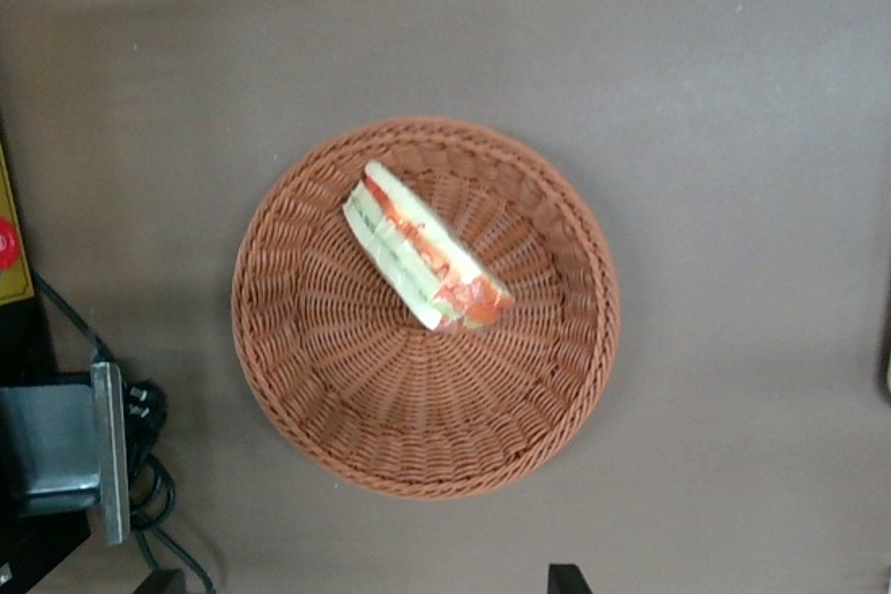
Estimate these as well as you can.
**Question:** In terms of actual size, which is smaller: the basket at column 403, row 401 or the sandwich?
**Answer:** the sandwich

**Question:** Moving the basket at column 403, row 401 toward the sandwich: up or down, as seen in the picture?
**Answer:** up

